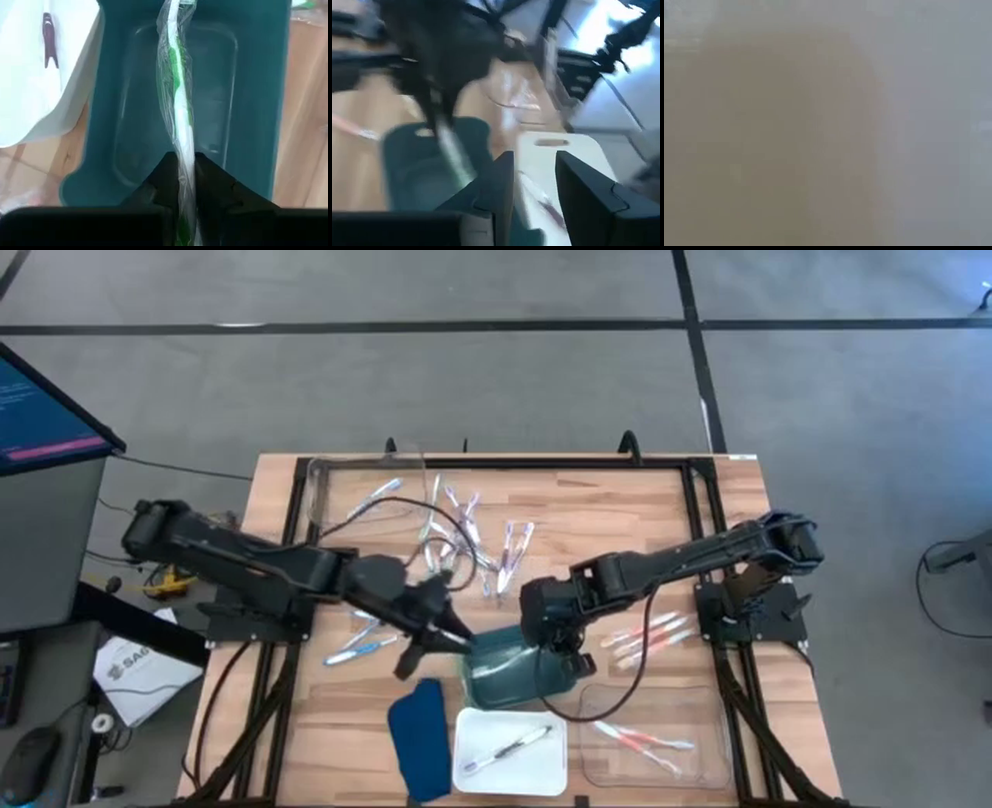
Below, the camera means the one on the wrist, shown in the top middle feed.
* **gripper-frame offset to the teal tray at (409, 164) (inches):** left 6, down 5, forward 8
* **remaining TCP advance to the white tray at (576, 146) (inches):** 10
* **the white tray at (576, 146) sideways correction (inches):** right 3
